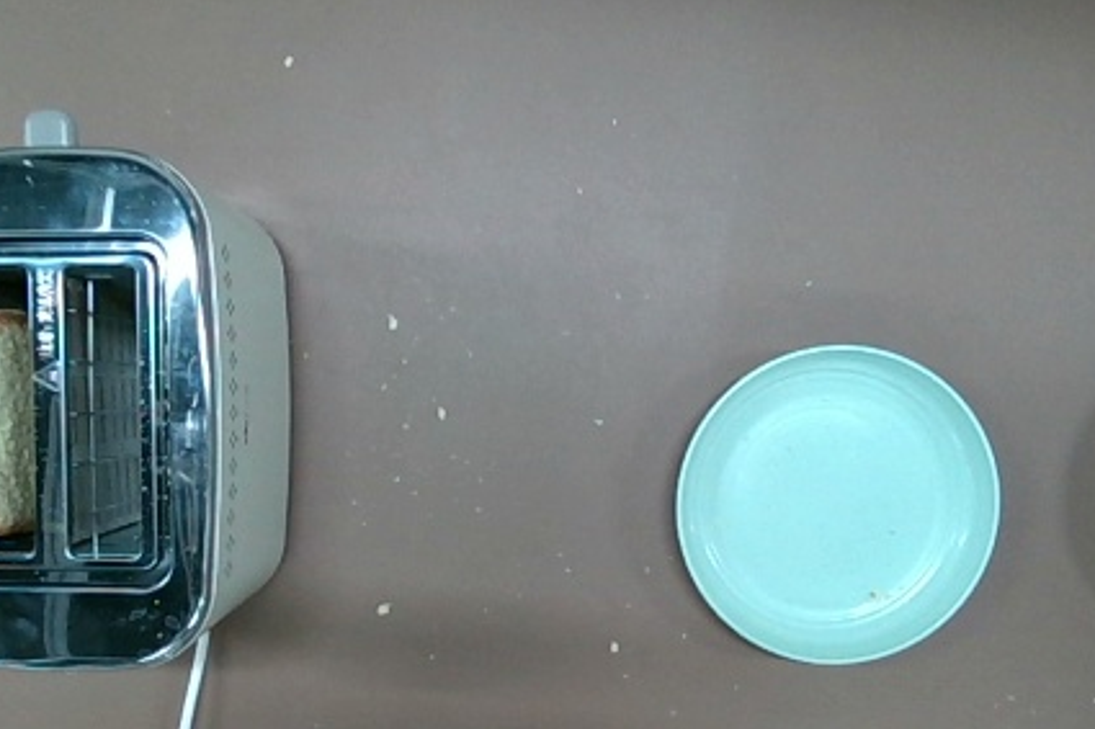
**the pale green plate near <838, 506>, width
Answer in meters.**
0.20 meters

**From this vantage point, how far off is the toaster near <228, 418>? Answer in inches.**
19 inches

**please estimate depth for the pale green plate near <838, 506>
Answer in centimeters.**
63 centimeters

